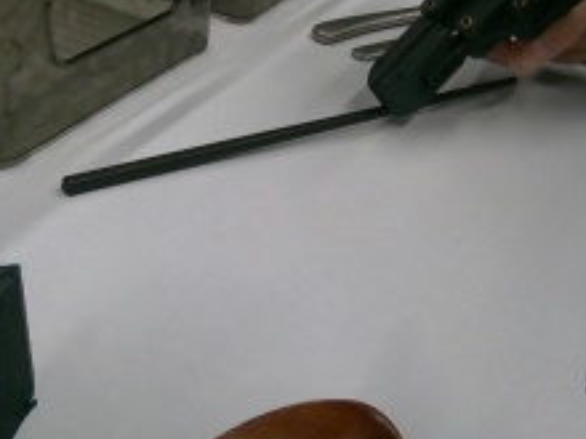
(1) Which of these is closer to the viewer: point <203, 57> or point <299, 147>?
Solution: Point <299, 147>.
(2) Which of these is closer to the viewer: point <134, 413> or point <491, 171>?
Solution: Point <134, 413>.
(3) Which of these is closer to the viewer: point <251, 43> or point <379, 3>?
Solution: Point <251, 43>.
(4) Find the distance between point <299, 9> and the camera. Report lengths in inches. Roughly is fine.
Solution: ~15 in.
